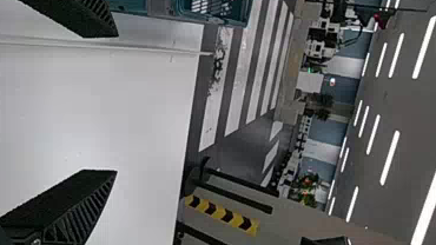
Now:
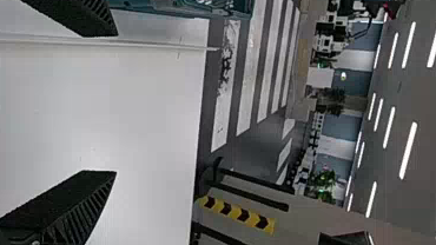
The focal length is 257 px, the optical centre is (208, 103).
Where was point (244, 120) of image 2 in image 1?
[233, 121]
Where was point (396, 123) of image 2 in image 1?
[380, 130]
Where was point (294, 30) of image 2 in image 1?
[286, 34]
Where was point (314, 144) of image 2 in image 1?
[300, 147]
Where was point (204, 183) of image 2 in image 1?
[190, 182]
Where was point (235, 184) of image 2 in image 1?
[220, 184]
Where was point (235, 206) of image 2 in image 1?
[219, 207]
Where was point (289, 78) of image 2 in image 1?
[279, 81]
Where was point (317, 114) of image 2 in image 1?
[305, 118]
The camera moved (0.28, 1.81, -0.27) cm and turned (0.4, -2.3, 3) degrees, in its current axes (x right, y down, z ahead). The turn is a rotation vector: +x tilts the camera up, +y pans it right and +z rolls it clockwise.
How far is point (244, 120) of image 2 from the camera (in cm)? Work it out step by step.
Match in image 1: (233, 121)
Lens distortion: small
Corrected for the turn = (233, 121) rotated by (-0.4, 2.3, -3) degrees = (244, 121)
Parallax in y = 121 - 120 = 1 px, too small to triangulate
Depth by eye ≈ 363.8 cm
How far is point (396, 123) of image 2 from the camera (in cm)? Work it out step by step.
Match in image 1: (380, 130)
Lens distortion: small
Corrected for the turn = (380, 130) rotated by (-0.4, 2.3, -3) degrees = (397, 123)
Parallax in x = 397 - 396 = 1 px, too small to triangulate
Depth by eye ≈ 676.3 cm
